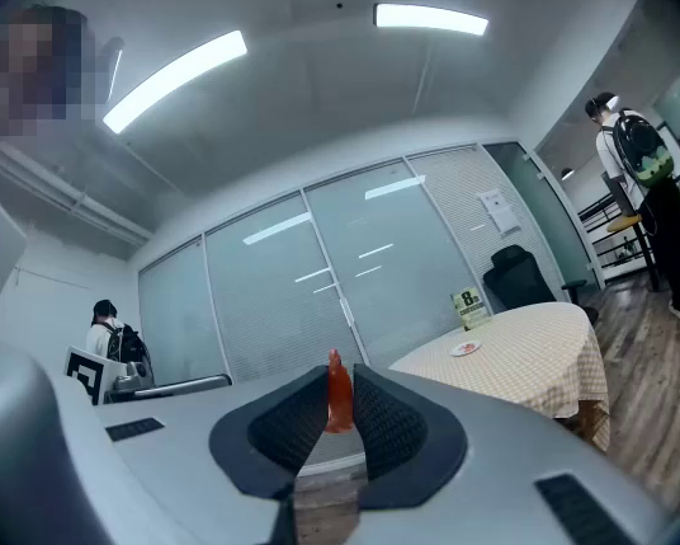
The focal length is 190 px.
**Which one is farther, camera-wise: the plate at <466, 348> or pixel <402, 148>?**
Pixel <402, 148>.

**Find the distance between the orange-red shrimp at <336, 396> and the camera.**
Approx. 0.10m.

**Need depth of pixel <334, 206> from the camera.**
Approx. 1.68m.

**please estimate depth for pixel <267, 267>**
Approx. 1.58m.

